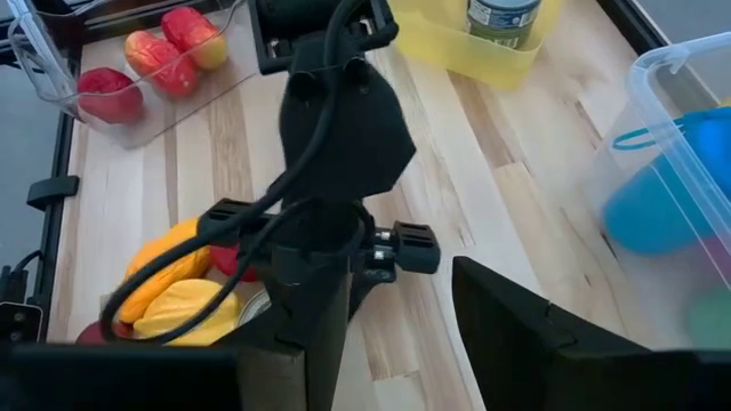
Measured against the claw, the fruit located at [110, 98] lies left.
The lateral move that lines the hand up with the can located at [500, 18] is 14.3 cm right.
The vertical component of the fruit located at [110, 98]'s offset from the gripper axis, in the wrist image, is 2.5 cm up.
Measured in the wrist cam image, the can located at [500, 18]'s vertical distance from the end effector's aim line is 11.0 cm up.
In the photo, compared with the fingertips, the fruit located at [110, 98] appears higher.
